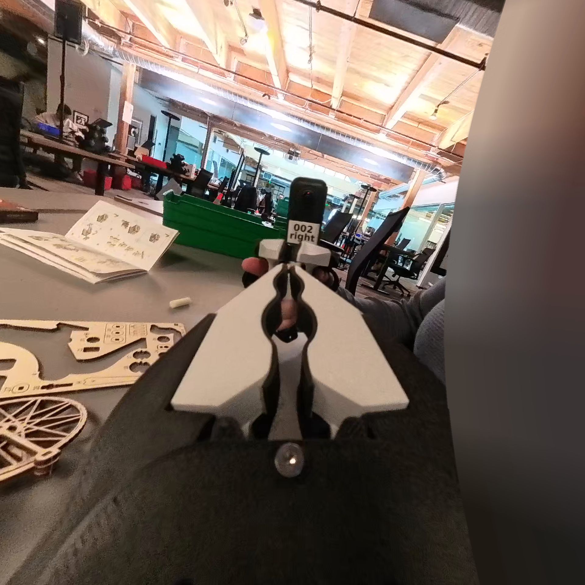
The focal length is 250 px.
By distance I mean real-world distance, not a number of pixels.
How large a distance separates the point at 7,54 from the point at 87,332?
7.646 meters

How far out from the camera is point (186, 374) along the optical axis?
7.2 cm

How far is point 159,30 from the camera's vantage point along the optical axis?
463.6 centimetres

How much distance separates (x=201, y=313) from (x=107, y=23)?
757.9 cm

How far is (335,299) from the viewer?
0.105 metres

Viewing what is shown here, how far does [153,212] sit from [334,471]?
0.966 metres

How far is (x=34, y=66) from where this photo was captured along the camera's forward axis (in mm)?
4573

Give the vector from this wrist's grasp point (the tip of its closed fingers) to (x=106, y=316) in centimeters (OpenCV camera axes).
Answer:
(-19.6, 4.1, 10.6)

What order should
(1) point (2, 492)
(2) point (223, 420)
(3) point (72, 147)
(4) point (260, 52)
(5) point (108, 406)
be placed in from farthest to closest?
(4) point (260, 52), (3) point (72, 147), (5) point (108, 406), (1) point (2, 492), (2) point (223, 420)

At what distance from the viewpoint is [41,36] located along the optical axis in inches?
177.71

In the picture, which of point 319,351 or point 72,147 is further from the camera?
point 72,147

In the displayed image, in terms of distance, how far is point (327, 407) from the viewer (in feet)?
0.231

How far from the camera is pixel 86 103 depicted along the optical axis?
16.172 ft

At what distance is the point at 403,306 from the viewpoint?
43.9 cm

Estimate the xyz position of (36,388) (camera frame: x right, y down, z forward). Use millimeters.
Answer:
(-170, 64, 163)

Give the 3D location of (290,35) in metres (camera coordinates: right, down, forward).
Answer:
(-0.038, -4.270, 4.073)

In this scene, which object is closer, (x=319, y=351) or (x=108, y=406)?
(x=319, y=351)

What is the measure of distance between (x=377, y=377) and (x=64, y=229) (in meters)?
0.589

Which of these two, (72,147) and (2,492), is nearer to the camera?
(2,492)

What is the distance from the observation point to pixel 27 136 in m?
1.951

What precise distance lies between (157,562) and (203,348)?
0.161 ft

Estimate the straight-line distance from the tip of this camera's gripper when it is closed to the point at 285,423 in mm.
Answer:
138

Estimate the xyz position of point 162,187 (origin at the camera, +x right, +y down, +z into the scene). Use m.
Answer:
(-2.378, -1.920, 4.502)

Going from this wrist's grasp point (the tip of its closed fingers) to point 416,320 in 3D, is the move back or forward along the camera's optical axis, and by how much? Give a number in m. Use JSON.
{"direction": "forward", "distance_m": 0.262}

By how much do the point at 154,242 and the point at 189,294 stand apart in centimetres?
12.6

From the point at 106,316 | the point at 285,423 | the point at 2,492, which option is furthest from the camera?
the point at 106,316

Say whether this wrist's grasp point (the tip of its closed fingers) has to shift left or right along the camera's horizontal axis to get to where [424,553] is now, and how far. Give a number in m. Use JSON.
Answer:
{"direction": "right", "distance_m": 0.021}
